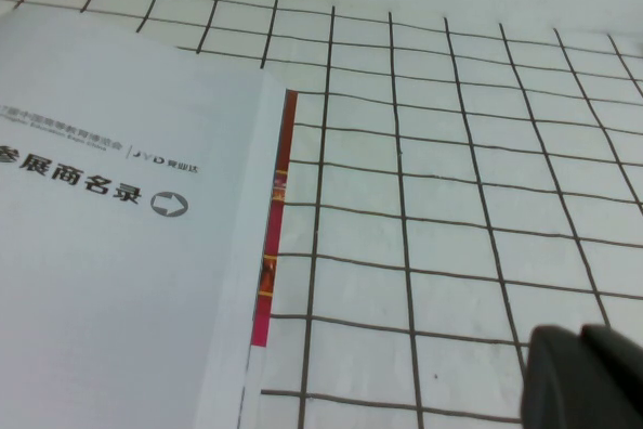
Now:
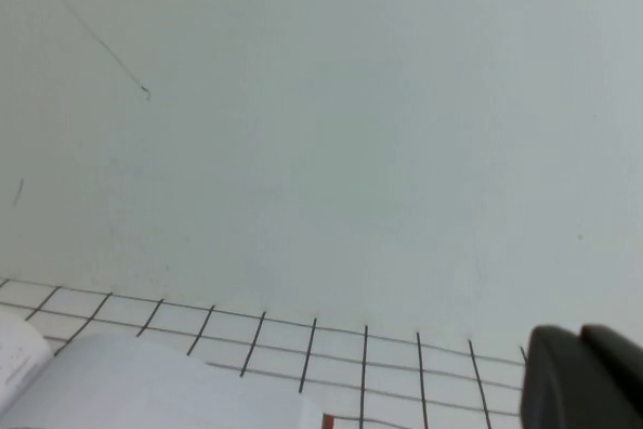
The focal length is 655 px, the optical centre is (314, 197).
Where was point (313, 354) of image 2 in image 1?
[275, 35]
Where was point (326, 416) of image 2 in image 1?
[289, 91]
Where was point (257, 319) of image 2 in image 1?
[210, 0]
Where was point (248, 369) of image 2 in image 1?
[203, 50]
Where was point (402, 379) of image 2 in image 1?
[371, 56]
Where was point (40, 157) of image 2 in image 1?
out of view
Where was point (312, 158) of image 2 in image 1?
out of view
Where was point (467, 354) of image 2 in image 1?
[441, 31]
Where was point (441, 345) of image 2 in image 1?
[414, 23]
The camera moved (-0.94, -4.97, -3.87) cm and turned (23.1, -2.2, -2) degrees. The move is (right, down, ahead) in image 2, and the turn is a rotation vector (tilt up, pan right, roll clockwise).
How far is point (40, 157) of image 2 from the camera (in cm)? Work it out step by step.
In image 1: out of view, so can't triangulate
Depth by eye ≈ 58.3 cm
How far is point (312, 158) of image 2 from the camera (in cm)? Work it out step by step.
In image 1: out of view, so can't triangulate
Depth by eye ≈ 55.8 cm
